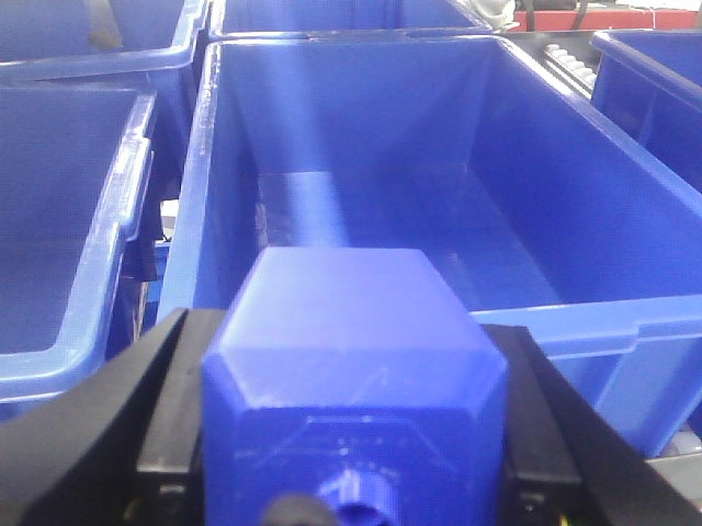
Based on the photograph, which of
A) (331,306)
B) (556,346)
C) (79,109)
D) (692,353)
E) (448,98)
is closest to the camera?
(331,306)

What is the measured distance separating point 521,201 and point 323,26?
63.0 centimetres

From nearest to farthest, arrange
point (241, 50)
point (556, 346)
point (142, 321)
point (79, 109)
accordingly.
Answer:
point (556, 346)
point (142, 321)
point (79, 109)
point (241, 50)

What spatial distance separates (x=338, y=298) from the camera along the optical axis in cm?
9.1

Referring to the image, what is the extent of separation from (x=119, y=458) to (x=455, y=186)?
643mm

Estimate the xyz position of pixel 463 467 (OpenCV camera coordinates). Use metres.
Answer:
(0.016, 0.029, 0.070)

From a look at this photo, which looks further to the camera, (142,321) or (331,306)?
(142,321)

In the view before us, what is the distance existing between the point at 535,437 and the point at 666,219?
0.361 meters

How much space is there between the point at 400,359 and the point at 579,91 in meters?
1.082

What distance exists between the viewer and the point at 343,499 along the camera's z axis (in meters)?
0.067

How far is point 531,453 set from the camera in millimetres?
77

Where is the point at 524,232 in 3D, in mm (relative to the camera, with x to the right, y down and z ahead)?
(199, -8, 580)

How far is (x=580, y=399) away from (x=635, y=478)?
0.020 meters

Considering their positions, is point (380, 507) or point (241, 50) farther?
point (241, 50)

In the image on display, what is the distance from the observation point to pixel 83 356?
0.251m

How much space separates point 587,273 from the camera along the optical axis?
47.1cm

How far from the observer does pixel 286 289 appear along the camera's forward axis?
0.094m

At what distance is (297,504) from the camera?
0.216 ft

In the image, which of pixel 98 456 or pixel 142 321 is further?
pixel 142 321

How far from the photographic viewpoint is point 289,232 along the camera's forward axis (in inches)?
23.60

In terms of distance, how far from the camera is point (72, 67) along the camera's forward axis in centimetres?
49.2

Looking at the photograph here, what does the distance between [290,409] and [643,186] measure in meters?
0.407

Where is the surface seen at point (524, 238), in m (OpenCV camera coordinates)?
(0.199, -0.002, 0.580)
